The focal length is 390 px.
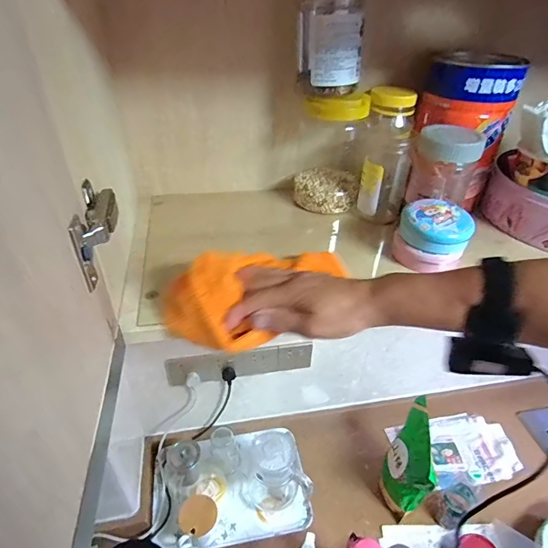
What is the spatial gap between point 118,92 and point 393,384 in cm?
100.9

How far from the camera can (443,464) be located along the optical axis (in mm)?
1081

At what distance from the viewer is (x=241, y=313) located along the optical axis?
0.377 meters

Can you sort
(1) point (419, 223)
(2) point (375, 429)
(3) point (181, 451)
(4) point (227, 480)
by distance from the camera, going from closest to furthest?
(1) point (419, 223) → (3) point (181, 451) → (4) point (227, 480) → (2) point (375, 429)

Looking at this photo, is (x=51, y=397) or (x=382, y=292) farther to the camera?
(x=382, y=292)

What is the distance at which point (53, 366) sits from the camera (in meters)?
0.231

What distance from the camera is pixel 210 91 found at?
0.574m

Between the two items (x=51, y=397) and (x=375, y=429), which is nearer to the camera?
(x=51, y=397)

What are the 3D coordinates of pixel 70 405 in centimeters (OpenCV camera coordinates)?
(-13.3, 8.6, 25.4)

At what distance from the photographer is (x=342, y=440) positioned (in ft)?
3.706

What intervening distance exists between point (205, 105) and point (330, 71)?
191mm

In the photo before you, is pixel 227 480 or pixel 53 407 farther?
pixel 227 480

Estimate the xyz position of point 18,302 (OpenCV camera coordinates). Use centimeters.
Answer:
(-12.7, 1.4, 19.6)

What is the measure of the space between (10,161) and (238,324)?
0.227 metres

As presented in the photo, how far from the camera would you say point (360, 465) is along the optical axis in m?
1.085

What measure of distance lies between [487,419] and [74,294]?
128.3cm

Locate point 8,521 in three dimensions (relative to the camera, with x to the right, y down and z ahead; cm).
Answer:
(-11.3, 10.6, 16.5)

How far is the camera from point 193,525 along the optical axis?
2.753ft

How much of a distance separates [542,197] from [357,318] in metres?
0.354

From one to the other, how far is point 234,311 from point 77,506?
194 mm

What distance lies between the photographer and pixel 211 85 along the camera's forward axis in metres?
0.569

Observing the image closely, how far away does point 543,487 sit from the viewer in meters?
1.030

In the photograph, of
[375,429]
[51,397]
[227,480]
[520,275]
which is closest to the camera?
[51,397]
